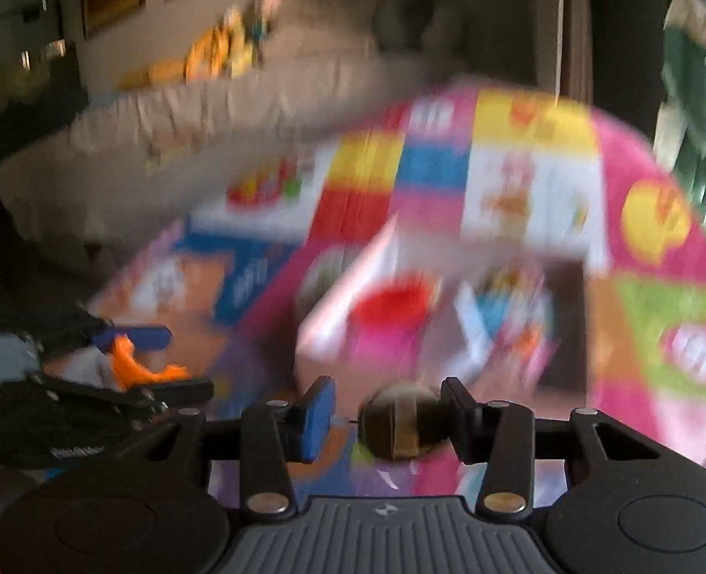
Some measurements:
Prompt: How much further from the lens than the surface at <463, 180> is the surface at <699, 186>, in m? A rough figure will do. Leave out the unit.
Response: 0.57

Prompt: Which of the surface at <705, 109> and the surface at <451, 500> is at the greater distance from the camera?
Response: surface at <705, 109>

Prompt: Which is closer to where the photo was taken from, the surface at <453, 109> or the surface at <274, 3>?
Response: surface at <453, 109>

Prompt: What's the range from the camera to the surface at <633, 16>, in m? A rough figure will do. Leave out the unit.
Response: 0.68

Prompt: Could you tell me how far apart the surface at <705, 109> and the surface at <274, 3> really are, in m? A rough figure will do. Leave out the unit.
Response: 1.68

